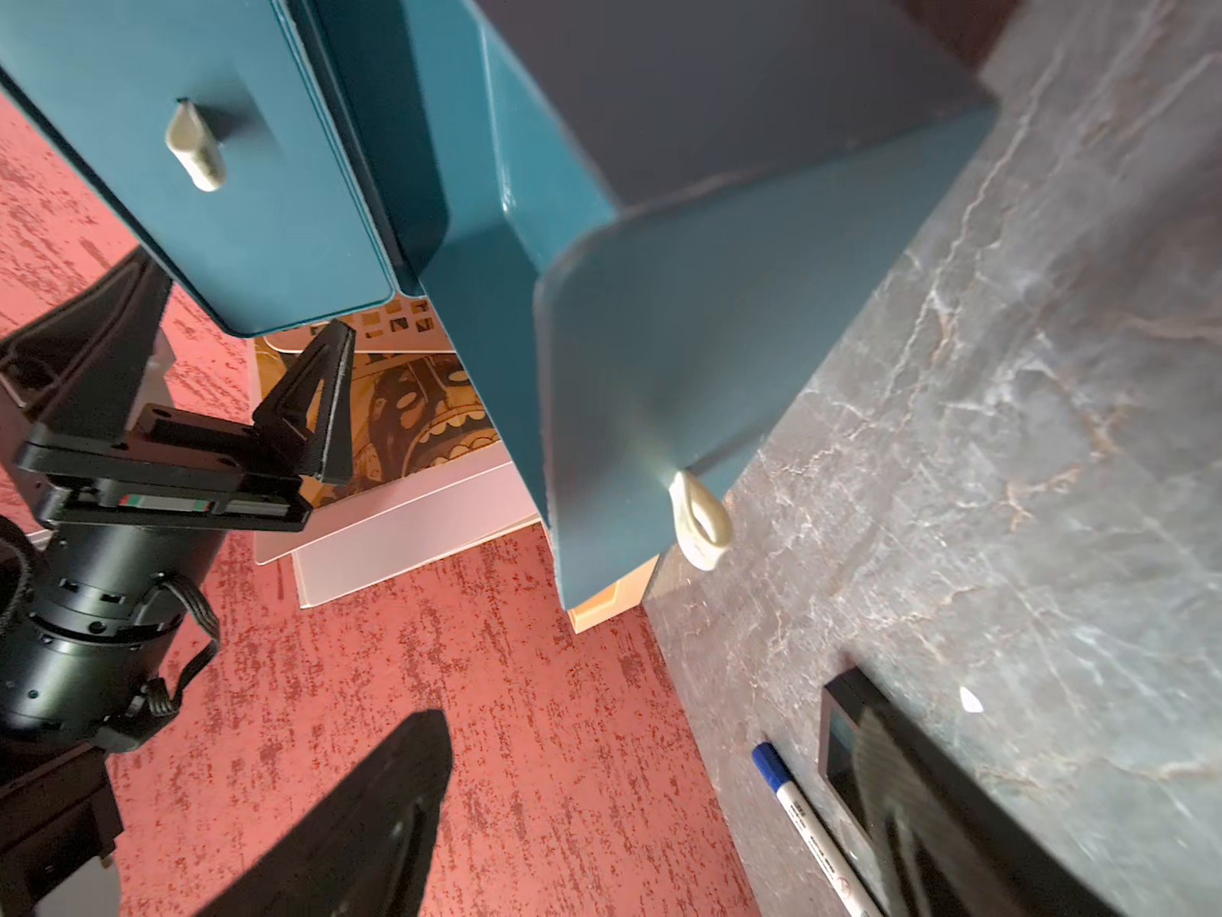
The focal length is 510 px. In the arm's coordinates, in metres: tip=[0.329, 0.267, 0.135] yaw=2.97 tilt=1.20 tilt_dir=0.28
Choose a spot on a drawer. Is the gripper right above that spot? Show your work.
Drawer: pixel (269, 246)
Spot straight below the gripper: (1108, 506)
Offset right in the image ≈ -0.215 m
Offset up in the image ≈ -0.006 m, ignoring height (the point only appears above the landing spot because of the viewpoint)
Image right, in the arm's axes = (cos(yaw), sin(yaw)) = (cos(2.97), sin(2.97)) = (-0.985, 0.171)
Image up, in the arm's axes = (-sin(yaw), cos(yaw)) = (-0.171, -0.985)
Move = offset right · image right + offset up · image up = -0.215 · (-0.985, 0.171) + (-0.006) · (-0.171, -0.985) = (0.213, -0.031) m
New position = tip + move = (0.329, 0.267) + (0.213, -0.031) = (0.542, 0.236) m
Length of the move = √(0.213² + (-0.031)²) = 0.215 m
Lined up (within 0.02 m)? 0.215 ≥ 0.02, so no
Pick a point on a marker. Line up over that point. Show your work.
Marker: pixel (839, 873)
Spot straight below the gripper: (1108, 506)
Offset right in the image ≈ 0.056 m, ignoring height (the point only appears left of the landing spot because of the viewpoint)
Offset up in the image ≈ -0.293 m
Image right, in the arm's axes = (cos(yaw), sin(yaw)) = (cos(2.97), sin(2.97)) = (-0.985, 0.171)
Image up, in the arm's axes = (-sin(yaw), cos(yaw)) = (-0.171, -0.985)
Move = offset right · image right + offset up · image up = 0.056 · (-0.985, 0.171) + (-0.293) · (-0.171, -0.985) = (-0.005, 0.298) m
New position = tip + move = (0.329, 0.267) + (-0.005, 0.298) = (0.324, 0.565) m
Length of the move = √((-0.005)² + 0.298²) = 0.298 m
Lined up to begin with (within 0.02 m)? 0.298 ≥ 0.02, so no
